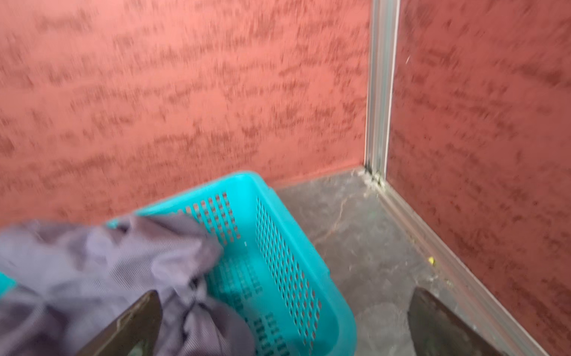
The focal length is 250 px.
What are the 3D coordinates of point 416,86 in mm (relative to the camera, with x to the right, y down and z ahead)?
(205, -136, 392)

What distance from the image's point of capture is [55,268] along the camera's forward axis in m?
0.24

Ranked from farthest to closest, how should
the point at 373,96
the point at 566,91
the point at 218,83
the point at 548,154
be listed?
the point at 373,96
the point at 218,83
the point at 548,154
the point at 566,91

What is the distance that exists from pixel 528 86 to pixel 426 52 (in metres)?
0.15

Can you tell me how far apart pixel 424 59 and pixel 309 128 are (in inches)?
8.41

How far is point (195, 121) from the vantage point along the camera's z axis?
1.410 feet

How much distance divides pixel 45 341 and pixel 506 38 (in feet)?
1.68

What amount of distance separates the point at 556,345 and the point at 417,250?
5.87 inches

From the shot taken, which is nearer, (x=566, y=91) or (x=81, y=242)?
(x=566, y=91)

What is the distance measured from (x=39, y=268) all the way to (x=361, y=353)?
330mm

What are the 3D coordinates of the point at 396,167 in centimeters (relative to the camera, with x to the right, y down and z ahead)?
(21.9, -2.1, 50.1)

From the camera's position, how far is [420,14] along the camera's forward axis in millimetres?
345

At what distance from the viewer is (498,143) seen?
0.28 meters

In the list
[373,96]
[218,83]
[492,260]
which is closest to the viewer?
[492,260]

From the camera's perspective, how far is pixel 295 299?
279 millimetres

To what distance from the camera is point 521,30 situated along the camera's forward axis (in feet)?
0.75

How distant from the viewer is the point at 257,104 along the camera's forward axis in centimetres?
43.8

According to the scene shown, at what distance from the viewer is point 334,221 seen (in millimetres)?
414

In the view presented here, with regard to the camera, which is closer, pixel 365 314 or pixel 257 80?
pixel 365 314

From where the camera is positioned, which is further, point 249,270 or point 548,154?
point 249,270

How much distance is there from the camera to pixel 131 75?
1.213ft

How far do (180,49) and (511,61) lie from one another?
40.8cm

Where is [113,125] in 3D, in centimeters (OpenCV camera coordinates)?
(-28.2, -8.2, 40.2)
